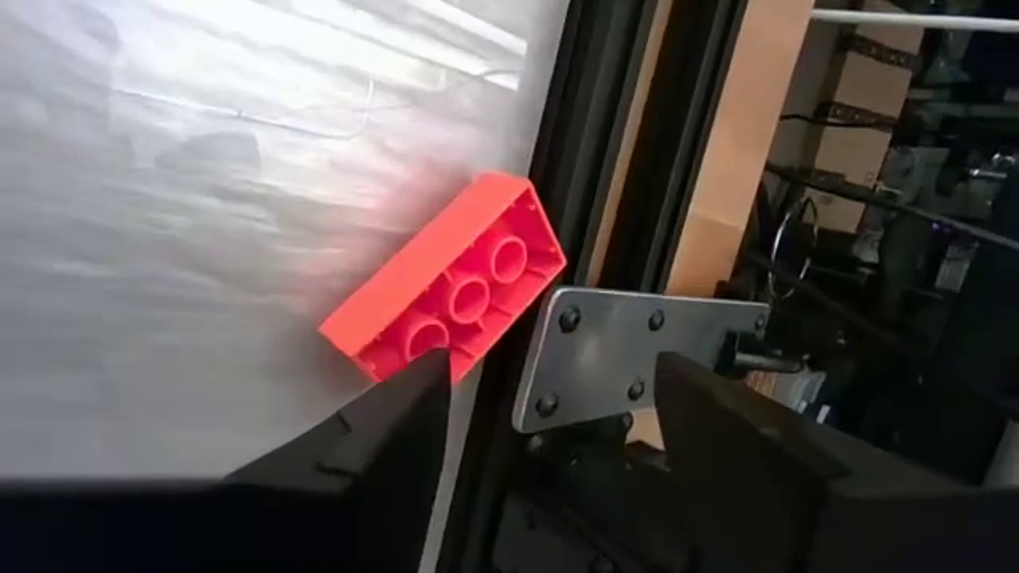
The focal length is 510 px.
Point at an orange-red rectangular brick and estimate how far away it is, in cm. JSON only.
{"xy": [449, 277], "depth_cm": 13.9}
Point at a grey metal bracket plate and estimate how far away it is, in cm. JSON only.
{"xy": [637, 358], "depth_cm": 21.3}
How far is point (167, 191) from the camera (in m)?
0.108
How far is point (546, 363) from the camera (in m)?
0.174
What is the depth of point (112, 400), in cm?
11.2
